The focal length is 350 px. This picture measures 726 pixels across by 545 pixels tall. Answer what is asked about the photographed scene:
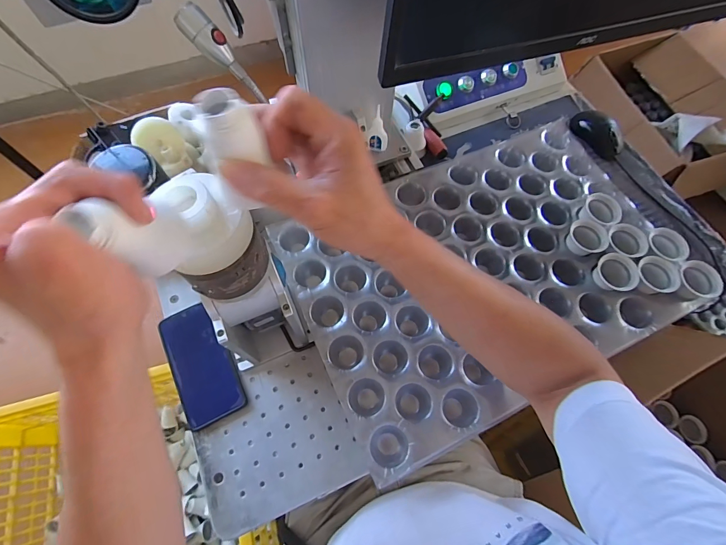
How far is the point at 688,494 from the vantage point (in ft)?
0.76

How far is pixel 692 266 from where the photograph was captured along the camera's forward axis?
51.1cm

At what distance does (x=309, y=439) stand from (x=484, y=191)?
1.476 feet

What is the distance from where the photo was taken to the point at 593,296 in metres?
0.52

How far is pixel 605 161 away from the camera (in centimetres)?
66.3

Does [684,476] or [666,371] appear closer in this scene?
[684,476]

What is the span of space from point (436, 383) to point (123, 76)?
224.2 cm

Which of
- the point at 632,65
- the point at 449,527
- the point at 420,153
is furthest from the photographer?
the point at 632,65

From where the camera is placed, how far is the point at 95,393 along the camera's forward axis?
0.19 metres

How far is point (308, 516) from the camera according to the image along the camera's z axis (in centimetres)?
53.3

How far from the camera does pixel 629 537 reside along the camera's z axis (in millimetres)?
241

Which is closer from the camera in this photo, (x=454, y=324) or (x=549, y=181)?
(x=454, y=324)

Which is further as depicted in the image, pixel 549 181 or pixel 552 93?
pixel 552 93

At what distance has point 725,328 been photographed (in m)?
1.41

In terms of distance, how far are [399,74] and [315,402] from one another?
0.41 meters

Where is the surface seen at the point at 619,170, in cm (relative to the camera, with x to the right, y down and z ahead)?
(47.4, -18.8, 65.4)

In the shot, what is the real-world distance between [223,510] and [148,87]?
220.4 centimetres

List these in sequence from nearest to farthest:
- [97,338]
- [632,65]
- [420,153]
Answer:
[97,338]
[420,153]
[632,65]

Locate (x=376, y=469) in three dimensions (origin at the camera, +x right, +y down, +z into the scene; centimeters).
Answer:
(1.5, 22.4, 40.2)

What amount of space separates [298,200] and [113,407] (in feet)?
0.51

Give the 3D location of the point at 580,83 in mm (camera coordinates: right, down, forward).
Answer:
(928, -807, 1511)

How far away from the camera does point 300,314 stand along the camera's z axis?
0.47m

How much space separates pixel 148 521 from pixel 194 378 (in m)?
0.25
